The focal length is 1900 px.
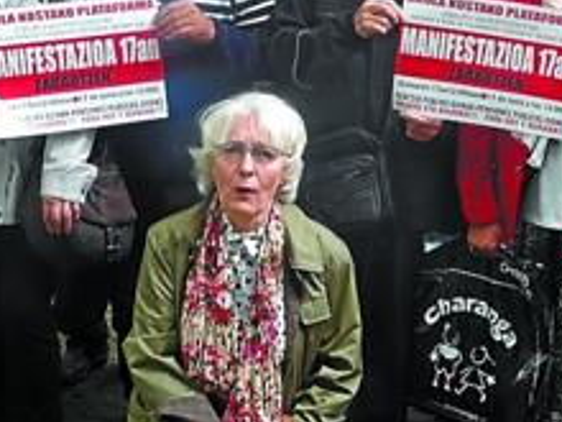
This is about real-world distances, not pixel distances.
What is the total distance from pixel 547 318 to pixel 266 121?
52.7 inches

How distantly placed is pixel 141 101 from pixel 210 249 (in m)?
0.74

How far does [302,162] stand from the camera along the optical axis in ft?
19.4

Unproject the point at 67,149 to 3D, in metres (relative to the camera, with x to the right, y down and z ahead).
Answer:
(-0.67, -0.19, 5.97)

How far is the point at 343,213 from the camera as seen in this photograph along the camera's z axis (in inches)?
239

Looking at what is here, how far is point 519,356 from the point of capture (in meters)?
6.14

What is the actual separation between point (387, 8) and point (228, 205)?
0.94 metres

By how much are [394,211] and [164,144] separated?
79cm

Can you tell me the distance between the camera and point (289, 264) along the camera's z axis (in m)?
5.46

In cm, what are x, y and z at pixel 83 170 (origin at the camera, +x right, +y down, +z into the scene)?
(-63, -13, 598)

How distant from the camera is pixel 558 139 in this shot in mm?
5929

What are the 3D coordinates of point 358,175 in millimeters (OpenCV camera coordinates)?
(247, -114, 6082)

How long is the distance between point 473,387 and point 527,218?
23.4 inches

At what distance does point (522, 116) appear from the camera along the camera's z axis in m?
5.84

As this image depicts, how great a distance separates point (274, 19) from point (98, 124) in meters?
0.70

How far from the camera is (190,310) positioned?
17.9 feet

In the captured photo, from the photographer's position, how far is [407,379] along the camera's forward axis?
641 cm

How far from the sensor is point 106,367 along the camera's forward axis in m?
8.02
